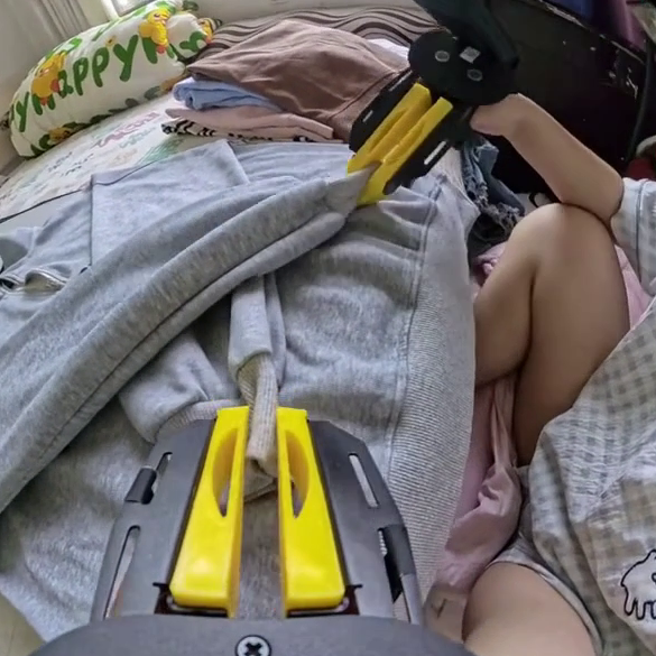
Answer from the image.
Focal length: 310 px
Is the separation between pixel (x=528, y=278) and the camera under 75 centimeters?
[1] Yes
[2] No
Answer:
1
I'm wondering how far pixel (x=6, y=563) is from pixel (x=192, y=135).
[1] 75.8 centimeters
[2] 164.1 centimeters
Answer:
1
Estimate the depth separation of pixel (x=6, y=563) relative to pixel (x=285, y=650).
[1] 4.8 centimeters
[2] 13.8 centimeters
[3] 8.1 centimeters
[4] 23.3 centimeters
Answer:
3
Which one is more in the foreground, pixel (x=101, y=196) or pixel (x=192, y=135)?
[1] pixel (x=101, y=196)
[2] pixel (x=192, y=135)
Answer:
1
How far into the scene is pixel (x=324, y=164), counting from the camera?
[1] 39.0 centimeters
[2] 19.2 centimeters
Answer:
1
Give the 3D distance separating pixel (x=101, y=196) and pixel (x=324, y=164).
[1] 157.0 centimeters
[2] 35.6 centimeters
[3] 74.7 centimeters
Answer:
2
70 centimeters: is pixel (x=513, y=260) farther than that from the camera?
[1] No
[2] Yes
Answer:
1
